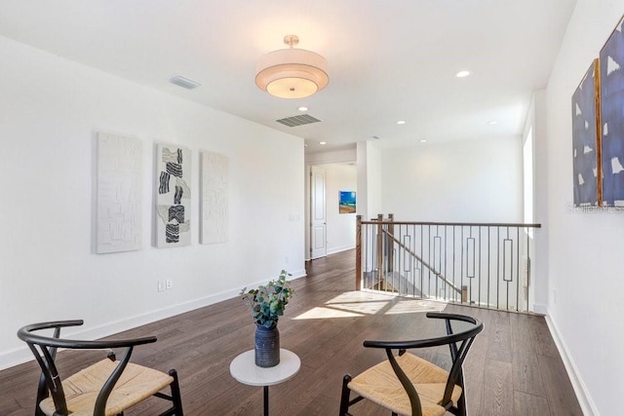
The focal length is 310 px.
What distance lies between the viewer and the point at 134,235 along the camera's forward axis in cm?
338

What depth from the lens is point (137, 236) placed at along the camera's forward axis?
3.43 metres

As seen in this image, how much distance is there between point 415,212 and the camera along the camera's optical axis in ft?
23.6

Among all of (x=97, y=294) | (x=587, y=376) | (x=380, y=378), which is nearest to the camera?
(x=380, y=378)

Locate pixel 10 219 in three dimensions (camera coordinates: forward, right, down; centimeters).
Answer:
(257, -250, 10)

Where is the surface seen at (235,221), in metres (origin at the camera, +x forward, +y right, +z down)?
(4.68, -1.16, 0.21)

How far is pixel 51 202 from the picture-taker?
280 cm

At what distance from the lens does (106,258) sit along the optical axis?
3.20 m

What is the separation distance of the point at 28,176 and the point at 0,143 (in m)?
0.31

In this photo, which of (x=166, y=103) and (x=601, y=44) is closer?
(x=601, y=44)

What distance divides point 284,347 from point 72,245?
7.33 feet

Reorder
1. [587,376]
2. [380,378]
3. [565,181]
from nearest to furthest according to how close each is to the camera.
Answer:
[380,378], [587,376], [565,181]

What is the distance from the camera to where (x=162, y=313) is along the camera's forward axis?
3.68 meters

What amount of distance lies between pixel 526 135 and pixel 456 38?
353 centimetres

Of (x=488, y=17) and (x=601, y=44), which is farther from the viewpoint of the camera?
(x=488, y=17)

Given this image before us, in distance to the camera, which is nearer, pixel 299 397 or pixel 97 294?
pixel 299 397

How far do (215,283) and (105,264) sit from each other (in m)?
1.48

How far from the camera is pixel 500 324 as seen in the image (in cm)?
341

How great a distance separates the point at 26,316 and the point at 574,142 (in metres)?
4.54

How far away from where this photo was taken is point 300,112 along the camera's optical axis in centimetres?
456

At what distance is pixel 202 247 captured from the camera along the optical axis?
4191 mm

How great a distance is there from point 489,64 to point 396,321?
2.88 meters

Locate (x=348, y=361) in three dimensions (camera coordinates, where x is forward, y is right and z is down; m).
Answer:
(2.65, 0.31, 1.32)
